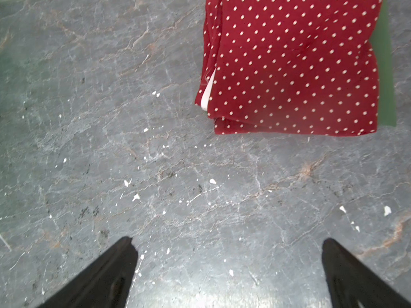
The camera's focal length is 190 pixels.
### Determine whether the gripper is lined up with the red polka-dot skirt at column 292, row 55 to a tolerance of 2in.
no

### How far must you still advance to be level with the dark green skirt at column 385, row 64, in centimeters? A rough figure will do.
19cm

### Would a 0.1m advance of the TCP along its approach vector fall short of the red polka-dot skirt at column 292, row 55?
yes

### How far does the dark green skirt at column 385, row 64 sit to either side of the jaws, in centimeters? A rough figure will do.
right 20cm

